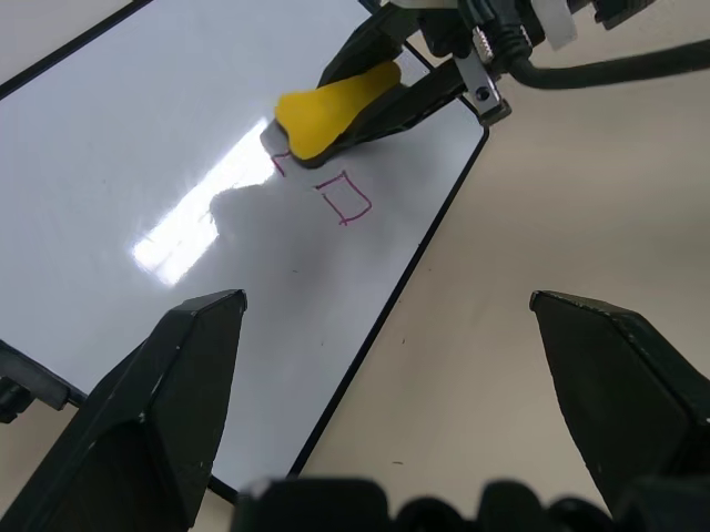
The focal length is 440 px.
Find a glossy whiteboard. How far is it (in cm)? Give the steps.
Position in the image: (146, 198)
Edge pixels: (23, 87), (387, 298)
Span in the image = √((387 - 23)² + (298 - 87)²) = 421 px
Physical span ≈ 18.7 cm
Distance from the camera = focal length × physical span / span in the image = 440 × 18.7 / 421 = 19.5 cm
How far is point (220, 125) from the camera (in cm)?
21.3
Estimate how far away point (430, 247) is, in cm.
25.6
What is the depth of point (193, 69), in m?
0.216
